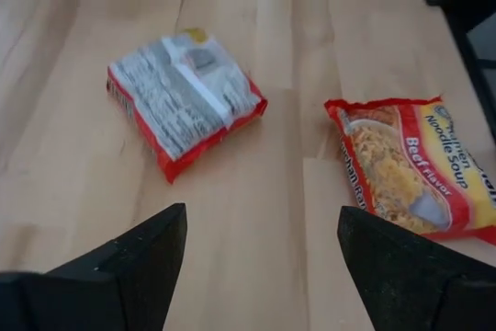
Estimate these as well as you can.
1. Suppose the orange-red packet at x=422, y=172 were carried across to the other side of the gripper. Would the gripper then be to the left of it, as the camera sees it?
no
2. Working right-to-left across the frame, which of the orange-red packet at x=422, y=172 and the silver-red packet at x=185, y=87 gets handled last, the orange-red packet at x=422, y=172 or the silver-red packet at x=185, y=87?
the silver-red packet
3. Which is safer from a crop that removes the top part of the photo, the orange-red packet at x=422, y=172 or the silver-red packet at x=185, y=87?
the orange-red packet
